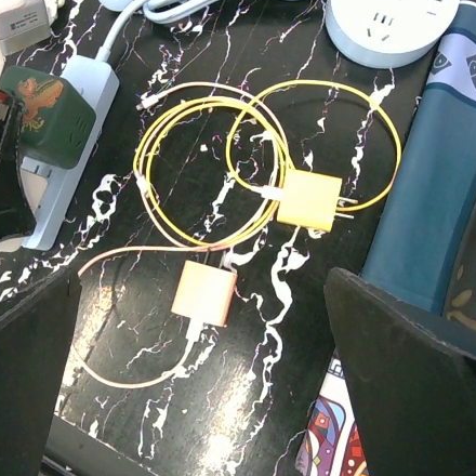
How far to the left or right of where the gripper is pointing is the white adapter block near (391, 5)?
151 millimeters to the right
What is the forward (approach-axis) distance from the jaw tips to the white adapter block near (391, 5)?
269 millimeters
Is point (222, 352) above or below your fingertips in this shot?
below
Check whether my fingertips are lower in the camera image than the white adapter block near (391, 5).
yes
